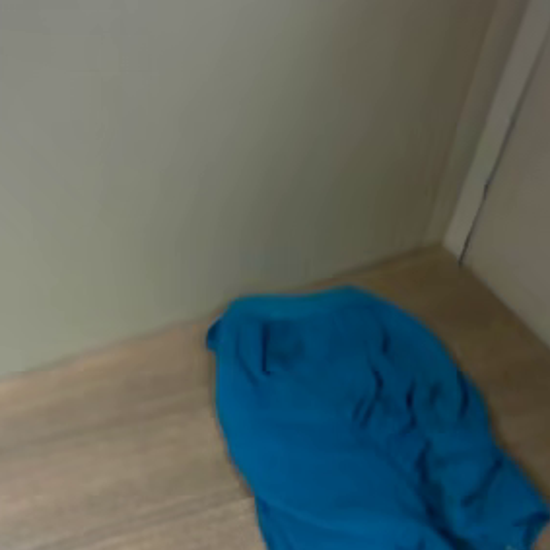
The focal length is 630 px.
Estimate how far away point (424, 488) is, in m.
0.548
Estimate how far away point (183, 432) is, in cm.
65.0
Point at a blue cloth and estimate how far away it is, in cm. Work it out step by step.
Position in the image: (395, 500)
Opposite edges: (264, 535), (505, 453)
Apparent size = √((505 − 264)² + (535 − 453)²) = 255 px
Physical size ≈ 23.0 cm
Distance from the camera = focal length × physical size ÷ apparent size = 630 × 23.0 ÷ 255 = 56.8 cm
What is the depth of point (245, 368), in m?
0.678
